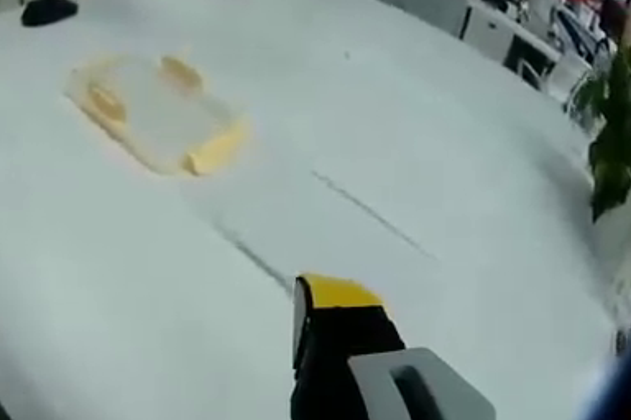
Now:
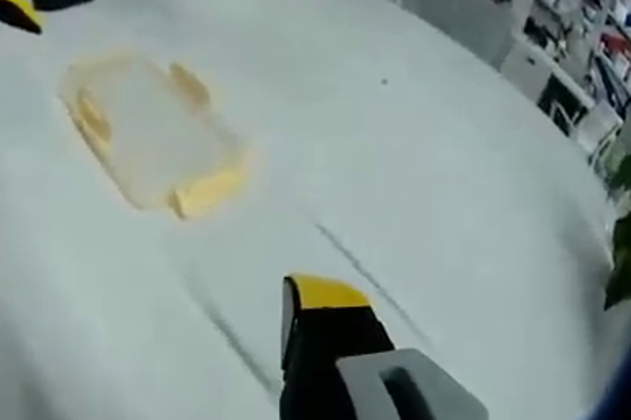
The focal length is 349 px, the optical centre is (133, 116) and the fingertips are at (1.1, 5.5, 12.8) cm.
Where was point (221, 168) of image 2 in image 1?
[221, 134]
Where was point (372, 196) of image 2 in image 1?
[357, 148]
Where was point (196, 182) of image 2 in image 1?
[203, 145]
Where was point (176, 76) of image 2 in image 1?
[168, 67]
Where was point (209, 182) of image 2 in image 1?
[215, 144]
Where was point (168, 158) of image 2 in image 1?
[174, 131]
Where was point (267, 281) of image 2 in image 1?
[280, 218]
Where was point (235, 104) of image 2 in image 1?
[226, 84]
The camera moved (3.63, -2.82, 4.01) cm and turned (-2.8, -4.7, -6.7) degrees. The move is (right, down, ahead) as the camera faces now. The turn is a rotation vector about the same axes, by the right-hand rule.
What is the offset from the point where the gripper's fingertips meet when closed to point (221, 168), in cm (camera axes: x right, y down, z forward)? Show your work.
Match in image 1: (221, 134)
Lens distortion: small
Without the rotation = (221, 134) rotated by (2.8, 4.7, 6.7) degrees = (250, 129)
Shift in y = 129 - 168 = -39 px
Pixels from centre = 129 - 116 = 13 px
Depth = (focal length * move down - pixels from centre * move ahead) / shift = (349 * (-2.82) - 13 * 4.01) / (-39) = (-984.18 - 52.13) / (-39) = -1036.31 / (-39) = 26.6 cm
Right of the camera: about 6.9 cm
Down from the camera: about 4.1 cm
Offset = (right, down, depth) - fingertips = (6.9, 4.1, 26.6) - (1.1, 5.5, 12.8) = (5.8, -1.4, 13.8) cm
If I closed now, would that point be between the fingertips? no
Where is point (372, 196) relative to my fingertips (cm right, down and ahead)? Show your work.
Match in image 1: (357, 148)
Lens distortion: too large to triangulate
Depth by eye: about 24.3 cm
Right of the camera: about 20.4 cm
Down from the camera: about 6.8 cm
Offset = (right, down, depth) - fingertips = (20.4, 6.8, 24.3) - (1.1, 5.5, 12.8) = (19.3, 1.3, 11.5) cm
If I closed now, would that point be between the fingertips? no
